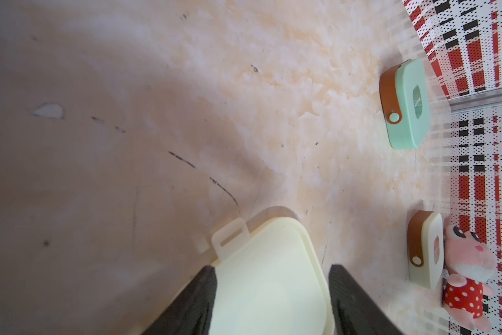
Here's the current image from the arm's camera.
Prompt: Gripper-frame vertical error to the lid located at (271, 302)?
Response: down by 1.8 in

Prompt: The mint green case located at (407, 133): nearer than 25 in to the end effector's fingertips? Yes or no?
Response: yes

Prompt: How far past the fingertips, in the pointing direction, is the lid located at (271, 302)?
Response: around 0.6 in

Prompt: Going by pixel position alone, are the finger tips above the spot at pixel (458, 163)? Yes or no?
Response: no

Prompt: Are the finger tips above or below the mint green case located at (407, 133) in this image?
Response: below

